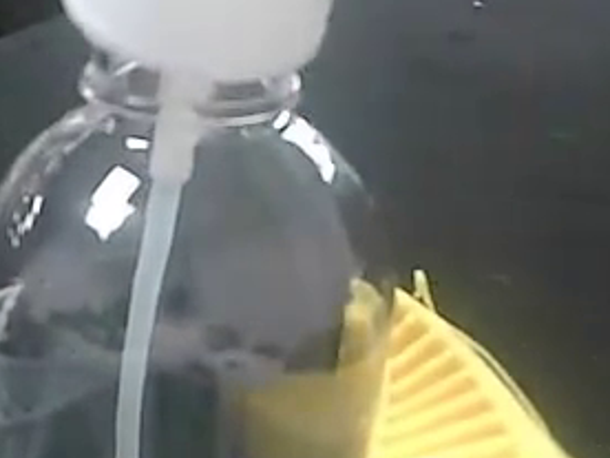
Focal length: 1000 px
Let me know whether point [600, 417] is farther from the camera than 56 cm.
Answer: no
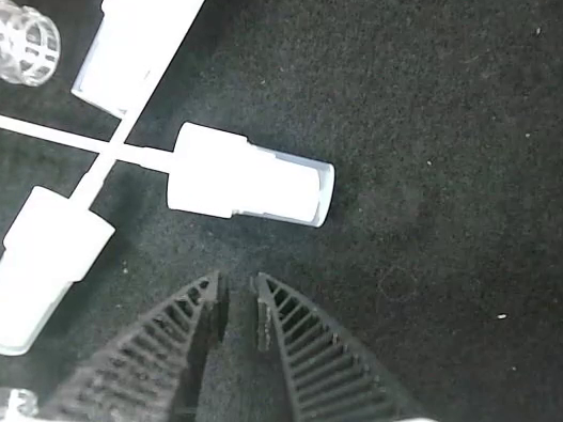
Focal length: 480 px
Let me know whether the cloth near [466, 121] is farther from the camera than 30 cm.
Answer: no
